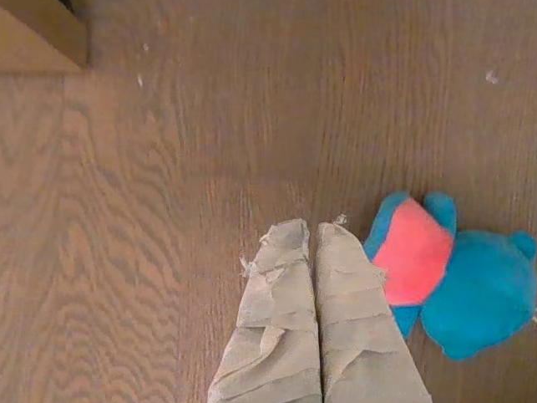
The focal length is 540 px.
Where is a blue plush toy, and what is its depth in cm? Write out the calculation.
Position in the image: (476, 308)
Endpoints: (449, 357), (506, 236)
Apparent span = sqrt((506 - 449)^2 + (357 - 236)^2) = 134 px
True span ≈ 12.3 cm
Distance from the camera = focal length * true span / apparent span = 540 * 12.3 / 134 = 49.6 cm
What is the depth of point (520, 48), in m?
0.527
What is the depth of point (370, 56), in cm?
53.4
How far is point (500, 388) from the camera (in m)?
0.553
